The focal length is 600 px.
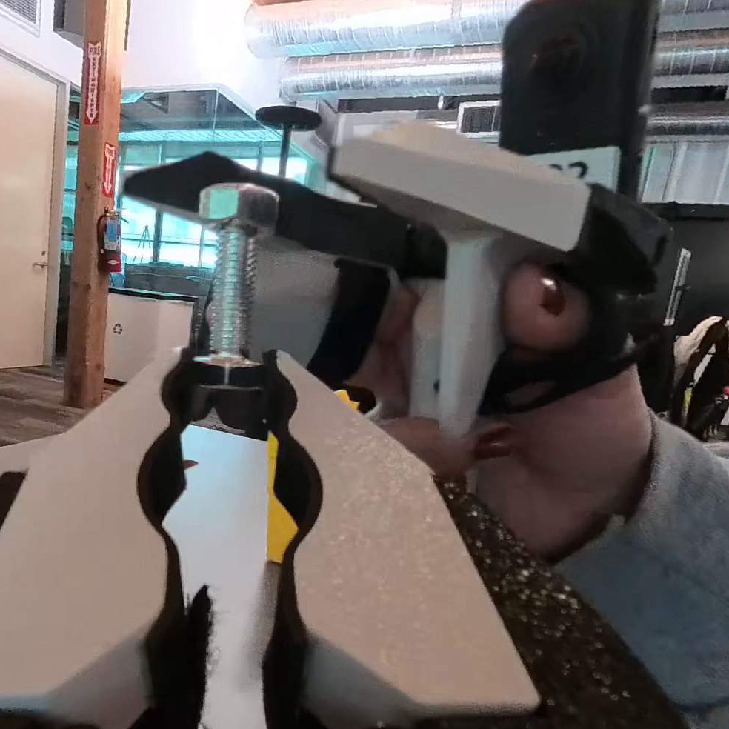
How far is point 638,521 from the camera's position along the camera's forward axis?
0.218 m

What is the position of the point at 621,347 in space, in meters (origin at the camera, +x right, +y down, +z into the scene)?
(0.065, -0.002, 0.182)

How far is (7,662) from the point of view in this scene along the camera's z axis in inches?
2.21

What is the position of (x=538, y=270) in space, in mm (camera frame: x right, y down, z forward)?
(35, -19, 149)

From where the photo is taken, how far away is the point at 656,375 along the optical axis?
3.092 metres

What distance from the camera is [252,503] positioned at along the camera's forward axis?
0.523m

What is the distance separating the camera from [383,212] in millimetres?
190

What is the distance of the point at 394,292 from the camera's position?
8.03 inches

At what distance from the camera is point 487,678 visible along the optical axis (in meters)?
0.067

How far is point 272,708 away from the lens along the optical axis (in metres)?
0.253

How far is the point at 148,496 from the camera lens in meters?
0.086

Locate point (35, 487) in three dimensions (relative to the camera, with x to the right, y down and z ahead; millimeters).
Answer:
(-50, 19, 80)
